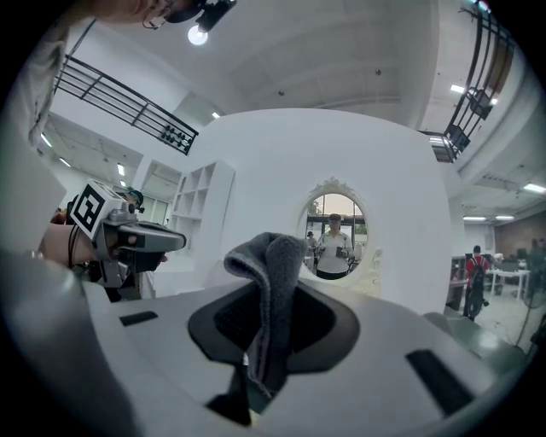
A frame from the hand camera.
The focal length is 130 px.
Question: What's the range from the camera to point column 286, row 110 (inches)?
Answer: ~50.6 inches

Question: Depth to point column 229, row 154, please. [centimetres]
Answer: ~160.8 centimetres

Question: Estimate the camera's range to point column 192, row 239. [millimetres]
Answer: ~1548 millimetres

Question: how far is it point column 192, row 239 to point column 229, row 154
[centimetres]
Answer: ~126.9 centimetres

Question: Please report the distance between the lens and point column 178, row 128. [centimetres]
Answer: ~250.9 centimetres

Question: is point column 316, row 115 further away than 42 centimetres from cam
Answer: yep

